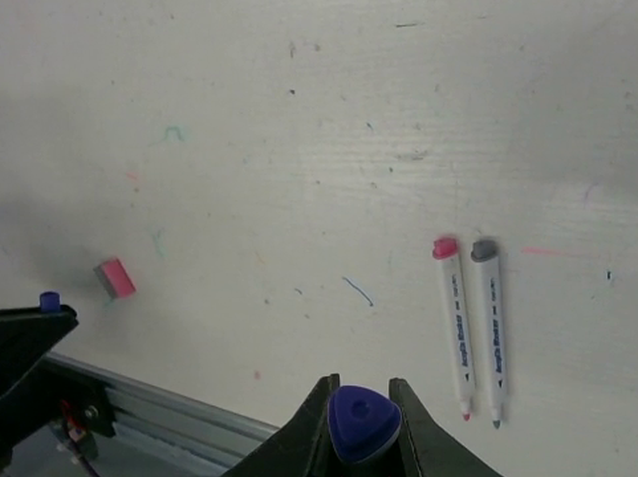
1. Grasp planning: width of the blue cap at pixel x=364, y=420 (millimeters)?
14 mm
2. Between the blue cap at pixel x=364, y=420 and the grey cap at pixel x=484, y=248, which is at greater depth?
the grey cap
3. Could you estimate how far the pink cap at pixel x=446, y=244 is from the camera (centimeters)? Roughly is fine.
26 cm
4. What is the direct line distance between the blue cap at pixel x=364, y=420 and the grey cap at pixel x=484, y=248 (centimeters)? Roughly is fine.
16 cm
